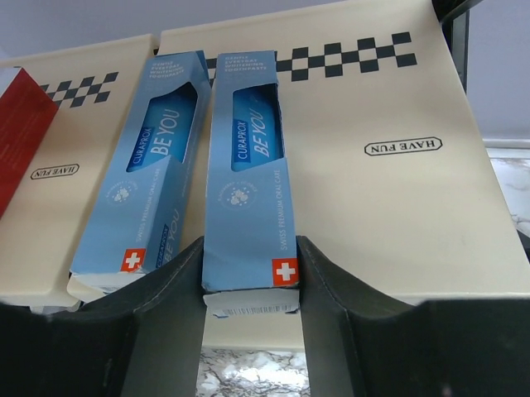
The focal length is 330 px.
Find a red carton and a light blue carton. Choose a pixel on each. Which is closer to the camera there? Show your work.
Red carton: pixel (28, 111), depth ≈ 24.5 cm
Light blue carton: pixel (131, 236), depth ≈ 14.6 cm
Comparison: 14.6 < 24.5
Closer: light blue carton
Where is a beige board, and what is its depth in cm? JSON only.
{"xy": [93, 78], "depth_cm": 28.4}
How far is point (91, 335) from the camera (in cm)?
4.9
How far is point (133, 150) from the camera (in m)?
0.18
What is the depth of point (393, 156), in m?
0.18
